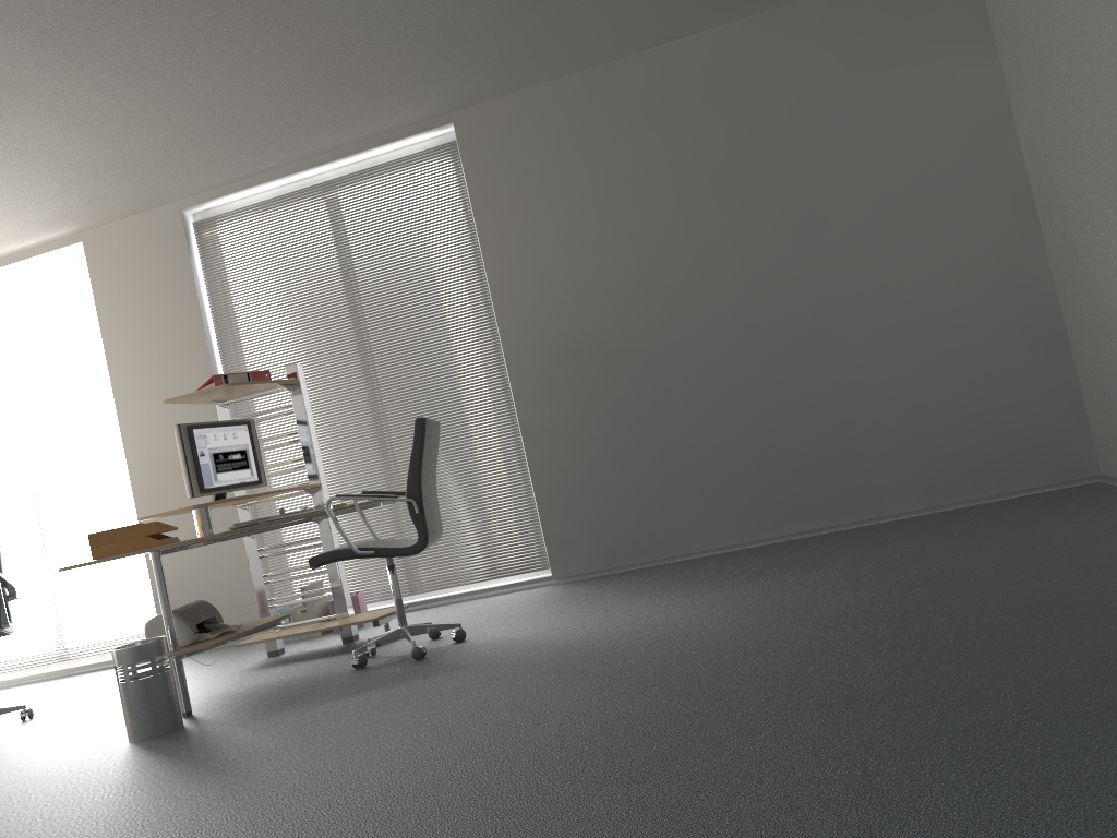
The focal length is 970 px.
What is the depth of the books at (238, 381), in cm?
522.6
